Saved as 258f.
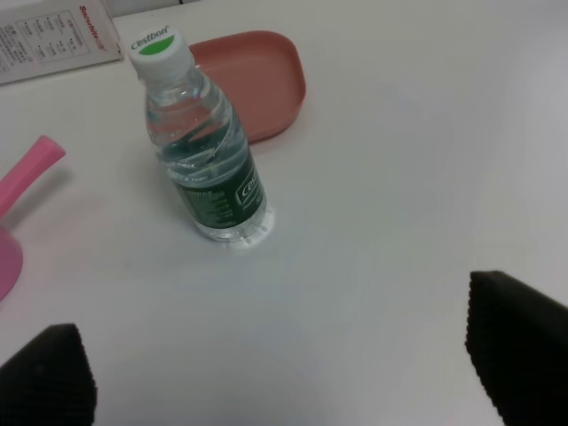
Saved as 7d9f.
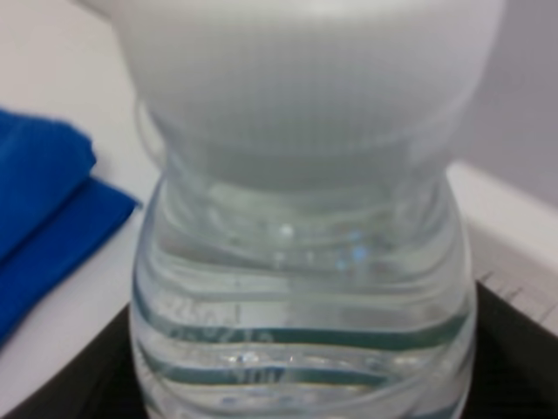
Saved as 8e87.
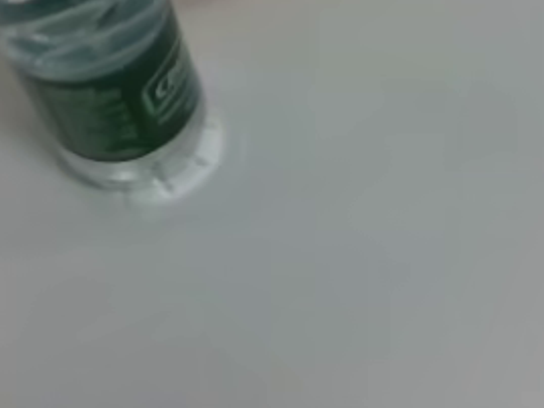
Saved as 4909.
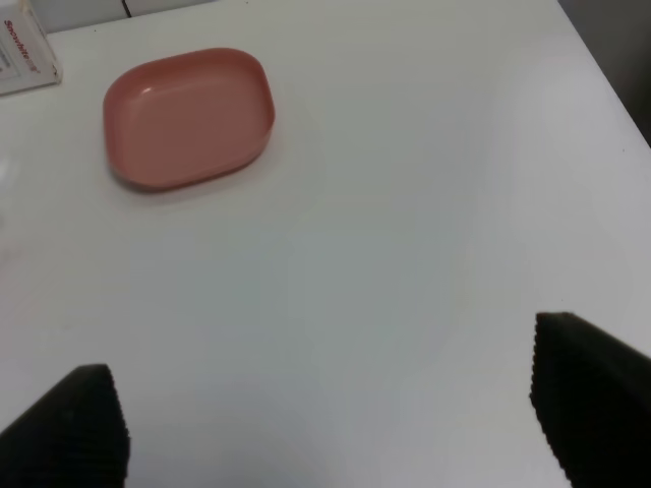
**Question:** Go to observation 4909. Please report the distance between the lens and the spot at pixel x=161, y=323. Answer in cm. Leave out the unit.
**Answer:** 36.3

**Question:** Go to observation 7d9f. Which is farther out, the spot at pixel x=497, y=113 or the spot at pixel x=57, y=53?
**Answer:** spot at pixel x=57, y=53

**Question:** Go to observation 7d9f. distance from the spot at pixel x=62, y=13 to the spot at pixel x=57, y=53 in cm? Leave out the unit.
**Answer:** 5.3

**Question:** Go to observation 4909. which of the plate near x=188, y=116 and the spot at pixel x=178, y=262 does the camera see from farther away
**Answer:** plate near x=188, y=116

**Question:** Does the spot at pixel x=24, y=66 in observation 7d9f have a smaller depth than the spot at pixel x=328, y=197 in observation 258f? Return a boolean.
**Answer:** true

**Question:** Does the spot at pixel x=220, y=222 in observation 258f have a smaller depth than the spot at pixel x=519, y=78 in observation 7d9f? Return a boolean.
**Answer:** false

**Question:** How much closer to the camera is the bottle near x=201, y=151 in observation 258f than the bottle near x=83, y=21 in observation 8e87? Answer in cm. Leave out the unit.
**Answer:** 4.8

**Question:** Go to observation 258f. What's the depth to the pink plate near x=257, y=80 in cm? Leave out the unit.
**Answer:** 48.1

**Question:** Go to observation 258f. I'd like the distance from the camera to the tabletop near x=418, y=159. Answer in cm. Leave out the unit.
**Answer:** 39.9

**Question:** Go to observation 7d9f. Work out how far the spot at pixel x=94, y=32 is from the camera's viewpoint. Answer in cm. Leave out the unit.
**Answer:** 36.6

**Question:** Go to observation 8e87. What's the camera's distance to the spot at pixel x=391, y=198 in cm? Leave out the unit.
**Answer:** 41.3

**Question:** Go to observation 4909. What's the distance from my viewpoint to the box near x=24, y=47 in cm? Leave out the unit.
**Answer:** 47.8

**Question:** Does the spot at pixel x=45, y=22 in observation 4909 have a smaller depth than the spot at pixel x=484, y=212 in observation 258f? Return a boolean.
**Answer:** false

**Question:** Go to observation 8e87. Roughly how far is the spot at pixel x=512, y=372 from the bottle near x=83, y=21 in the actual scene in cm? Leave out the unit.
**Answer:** 16.4

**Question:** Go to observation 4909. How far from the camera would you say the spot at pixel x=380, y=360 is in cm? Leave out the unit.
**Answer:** 33.6

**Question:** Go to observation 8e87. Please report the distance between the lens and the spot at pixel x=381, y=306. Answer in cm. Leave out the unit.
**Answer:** 39.2

